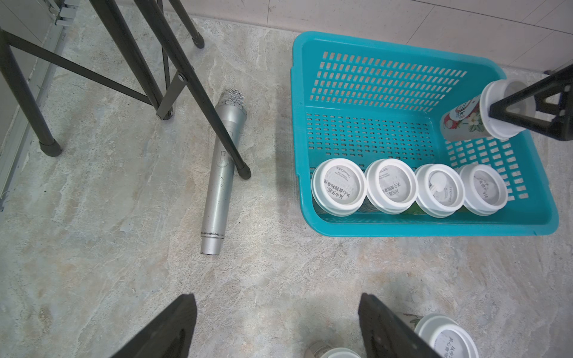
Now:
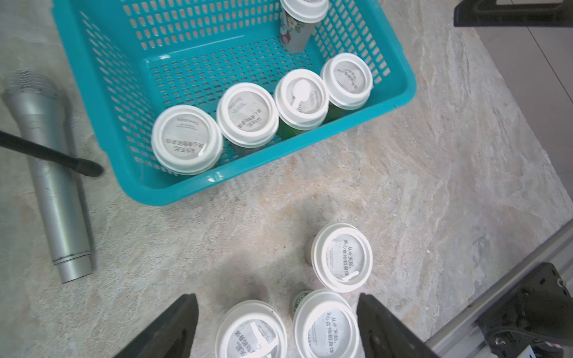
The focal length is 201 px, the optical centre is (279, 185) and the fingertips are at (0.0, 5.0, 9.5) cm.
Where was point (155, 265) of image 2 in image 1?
[260, 271]
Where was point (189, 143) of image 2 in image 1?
[339, 189]
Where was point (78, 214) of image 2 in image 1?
[227, 203]
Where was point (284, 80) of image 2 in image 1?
[429, 169]
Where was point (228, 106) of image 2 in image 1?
[378, 173]
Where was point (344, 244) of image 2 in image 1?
[449, 341]
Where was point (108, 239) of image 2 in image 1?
[235, 232]
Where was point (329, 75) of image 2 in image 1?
[469, 179]
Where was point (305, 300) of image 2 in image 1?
out of view
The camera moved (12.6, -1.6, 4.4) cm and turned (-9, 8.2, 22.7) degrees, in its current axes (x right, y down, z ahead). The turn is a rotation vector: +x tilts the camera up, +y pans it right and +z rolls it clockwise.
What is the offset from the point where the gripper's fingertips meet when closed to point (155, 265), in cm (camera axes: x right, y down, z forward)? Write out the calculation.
Match in image 1: (260, 271)
Lens distortion: small
With the camera's turn undone = (260, 271) rotated by (9, -8.2, -22.7) degrees = (261, 243)
Shift in x = 261 - 155 = 106 px
Pixels from centre = 261 - 279 = -18 px
Depth = (focal length * move right - pixels from centre * move ahead) / shift = (201 * 12.6 - (-18) * 4.4) / 106 = (2532.6 - (-79.2)) / 106 = 2611.8 / 106 = 24.6 cm
Right of the camera ≈ -15.2 cm
Down from the camera ≈ 9.1 cm
From the fingertips = (right, down, depth) - fingertips = (-15.2, 9.1, 24.6) - (0.0, 5.0, 9.5) = (-15.2, 4.1, 15.1) cm
Would closing now pinch that exact spot? no
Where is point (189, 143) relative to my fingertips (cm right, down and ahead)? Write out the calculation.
Match in image 1: (339, 189)
Lens distortion: small
With the camera's turn undone = (339, 189) rotated by (9, -8.2, -22.7) degrees = (301, 141)
Shift in x = 301 - 189 = 112 px
Pixels from centre = 301 - 279 = 22 px
Depth = (focal length * move right - pixels from centre * move ahead) / shift = (201 * 12.6 - 22 * 4.4) / 112 = (2532.6 - 96.8) / 112 = 2435.8 / 112 = 21.7 cm
Right of the camera ≈ -9.8 cm
Down from the camera ≈ -4.3 cm
From the fingertips = (right, down, depth) - fingertips = (-9.8, -4.3, 21.7) - (0.0, 5.0, 9.5) = (-9.8, -9.3, 12.2) cm
Would closing now pinch that exact spot? no
